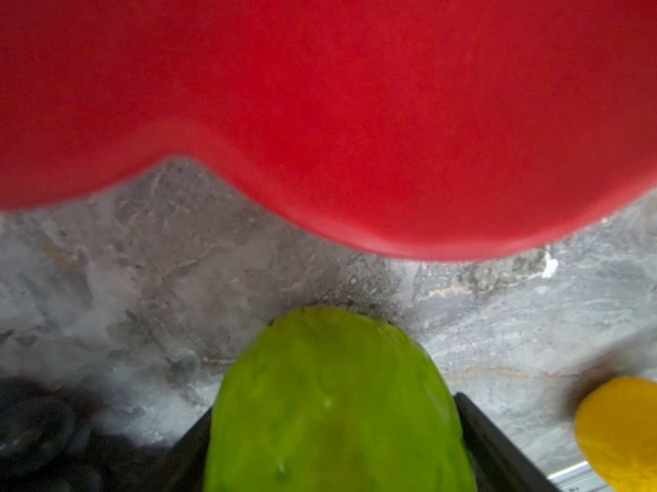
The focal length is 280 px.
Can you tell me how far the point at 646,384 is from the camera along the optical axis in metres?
0.126

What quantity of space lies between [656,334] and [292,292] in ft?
0.606

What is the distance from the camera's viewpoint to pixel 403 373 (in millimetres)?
66

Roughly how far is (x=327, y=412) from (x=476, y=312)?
0.279ft

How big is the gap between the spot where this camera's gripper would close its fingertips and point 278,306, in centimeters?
4.0

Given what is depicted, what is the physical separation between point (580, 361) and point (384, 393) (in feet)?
0.449

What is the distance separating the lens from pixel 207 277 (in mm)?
92

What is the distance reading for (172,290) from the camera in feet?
0.304

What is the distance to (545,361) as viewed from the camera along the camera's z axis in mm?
128

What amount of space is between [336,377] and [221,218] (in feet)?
0.181

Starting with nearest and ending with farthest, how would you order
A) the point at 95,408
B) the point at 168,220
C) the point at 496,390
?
the point at 168,220, the point at 95,408, the point at 496,390

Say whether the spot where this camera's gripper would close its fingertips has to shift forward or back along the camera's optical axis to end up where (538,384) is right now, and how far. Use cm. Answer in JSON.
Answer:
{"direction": "forward", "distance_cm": 4.1}

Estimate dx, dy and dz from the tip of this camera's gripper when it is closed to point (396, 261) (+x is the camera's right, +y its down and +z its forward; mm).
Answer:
(21, -48, 6)

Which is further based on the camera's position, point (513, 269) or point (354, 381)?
point (513, 269)

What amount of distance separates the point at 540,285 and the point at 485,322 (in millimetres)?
26

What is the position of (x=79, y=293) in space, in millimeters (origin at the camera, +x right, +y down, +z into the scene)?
(-78, 14, 89)

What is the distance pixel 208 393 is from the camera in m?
0.110

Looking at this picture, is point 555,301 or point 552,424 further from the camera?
point 552,424

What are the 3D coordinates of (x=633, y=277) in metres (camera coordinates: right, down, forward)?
(0.135, 0.013, 0.116)

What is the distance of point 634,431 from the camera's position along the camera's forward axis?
115 millimetres

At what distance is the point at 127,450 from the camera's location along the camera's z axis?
0.378 ft

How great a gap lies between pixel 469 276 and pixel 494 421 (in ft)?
0.295

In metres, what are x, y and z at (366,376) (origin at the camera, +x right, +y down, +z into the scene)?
(0.009, 0.028, 0.061)

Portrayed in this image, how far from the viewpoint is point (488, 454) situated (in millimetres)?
66

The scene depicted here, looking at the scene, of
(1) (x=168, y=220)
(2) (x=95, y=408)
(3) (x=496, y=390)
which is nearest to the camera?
(1) (x=168, y=220)

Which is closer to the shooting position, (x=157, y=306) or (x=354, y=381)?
(x=354, y=381)

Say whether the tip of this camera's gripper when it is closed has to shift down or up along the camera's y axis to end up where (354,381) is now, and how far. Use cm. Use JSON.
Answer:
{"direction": "up", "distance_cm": 2.5}
